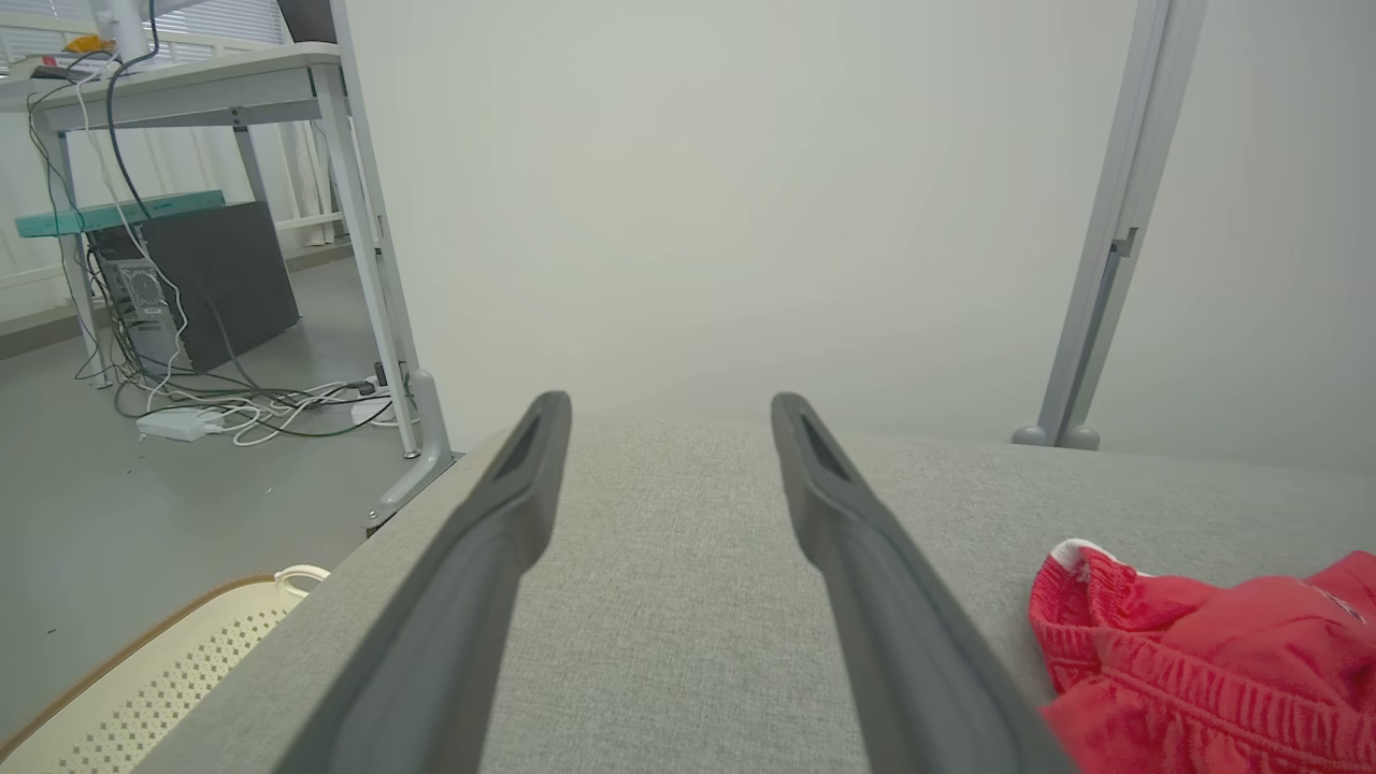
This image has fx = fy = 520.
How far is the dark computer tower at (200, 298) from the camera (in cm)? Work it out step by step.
Actual span ≈ 43.3 cm
Edges: (177, 215), (219, 364)
Span in the image = √((219 − 177)² + (364 − 215)²) = 155 px
Distance from the camera = focal length × actual span / span in the image = 520 × 43.3 / 155 = 145.3 cm
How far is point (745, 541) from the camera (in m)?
0.32
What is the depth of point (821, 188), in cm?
63.3
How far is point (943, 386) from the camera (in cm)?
68.8
